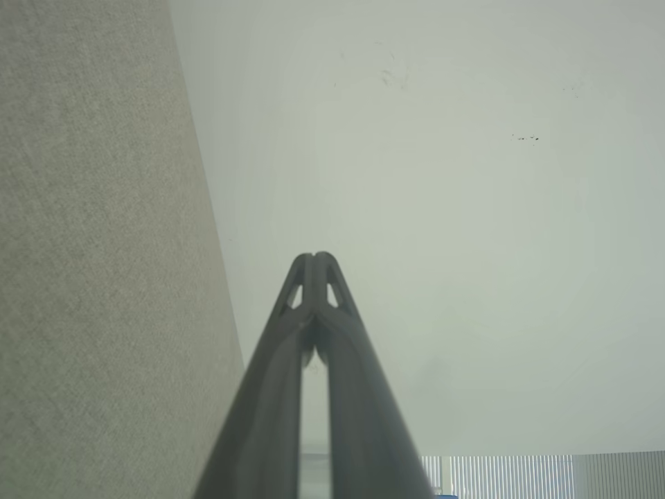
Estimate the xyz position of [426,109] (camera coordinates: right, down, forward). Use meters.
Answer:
(0.132, -0.199, 0.474)

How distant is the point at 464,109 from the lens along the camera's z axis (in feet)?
1.522

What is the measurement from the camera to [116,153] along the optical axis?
212mm

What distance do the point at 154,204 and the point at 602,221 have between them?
63.0 cm

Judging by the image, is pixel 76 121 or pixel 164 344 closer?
pixel 76 121

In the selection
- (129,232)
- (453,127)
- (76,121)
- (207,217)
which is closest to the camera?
(76,121)

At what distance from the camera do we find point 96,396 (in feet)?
0.662

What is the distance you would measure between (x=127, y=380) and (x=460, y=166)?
48.2 cm

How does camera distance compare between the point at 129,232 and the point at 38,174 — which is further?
the point at 129,232

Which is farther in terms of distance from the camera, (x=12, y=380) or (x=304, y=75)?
(x=304, y=75)

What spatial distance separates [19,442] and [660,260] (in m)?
0.798

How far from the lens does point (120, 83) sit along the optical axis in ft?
0.697

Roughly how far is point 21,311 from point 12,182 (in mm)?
59

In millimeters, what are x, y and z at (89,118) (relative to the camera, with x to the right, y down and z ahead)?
(-140, -75, 186)

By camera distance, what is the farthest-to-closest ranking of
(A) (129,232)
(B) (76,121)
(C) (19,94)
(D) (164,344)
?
1. (D) (164,344)
2. (A) (129,232)
3. (B) (76,121)
4. (C) (19,94)

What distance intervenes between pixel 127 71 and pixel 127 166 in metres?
0.065

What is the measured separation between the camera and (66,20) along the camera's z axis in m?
0.165

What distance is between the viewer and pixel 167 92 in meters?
0.277

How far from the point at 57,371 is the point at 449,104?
0.500 m

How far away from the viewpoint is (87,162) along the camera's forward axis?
7.32 inches

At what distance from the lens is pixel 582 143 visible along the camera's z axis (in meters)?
0.487

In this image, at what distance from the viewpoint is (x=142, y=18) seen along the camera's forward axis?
237mm

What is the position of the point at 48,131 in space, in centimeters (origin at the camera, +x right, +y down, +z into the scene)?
(-14.1, -5.9, 15.9)
